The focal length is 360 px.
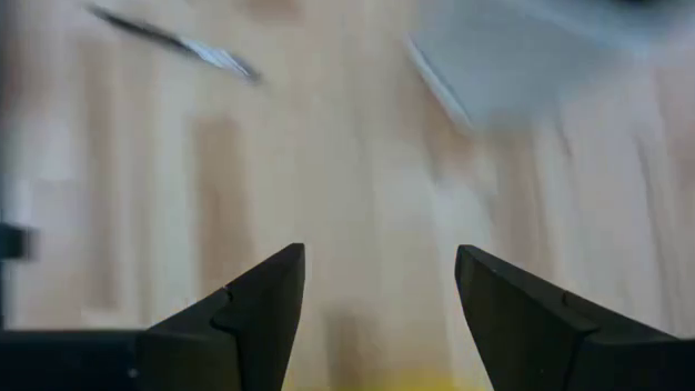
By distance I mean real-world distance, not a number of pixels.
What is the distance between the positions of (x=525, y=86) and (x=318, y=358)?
250mm

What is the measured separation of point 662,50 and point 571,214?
0.464ft

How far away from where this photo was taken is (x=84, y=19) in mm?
273

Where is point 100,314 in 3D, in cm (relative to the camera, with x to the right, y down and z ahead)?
(-18.0, 8.7, 26.0)

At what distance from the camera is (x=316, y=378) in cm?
25.6

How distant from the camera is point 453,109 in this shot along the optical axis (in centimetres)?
26.7

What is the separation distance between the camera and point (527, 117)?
0.872ft

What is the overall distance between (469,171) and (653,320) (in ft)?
0.553

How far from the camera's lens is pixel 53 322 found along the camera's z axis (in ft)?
0.852

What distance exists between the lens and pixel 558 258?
0.259 m

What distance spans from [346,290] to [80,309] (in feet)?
0.639

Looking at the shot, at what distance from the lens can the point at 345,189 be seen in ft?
0.866

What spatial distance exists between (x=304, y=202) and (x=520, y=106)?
17.4cm

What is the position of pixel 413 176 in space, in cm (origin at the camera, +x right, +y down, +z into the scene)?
(4.8, -1.4, 26.4)

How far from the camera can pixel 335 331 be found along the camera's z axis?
10.15 inches

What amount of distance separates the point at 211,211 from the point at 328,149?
0.317 feet

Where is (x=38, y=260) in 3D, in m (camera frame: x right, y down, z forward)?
(-0.227, 0.048, 0.262)

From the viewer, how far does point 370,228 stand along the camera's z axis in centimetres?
26.2
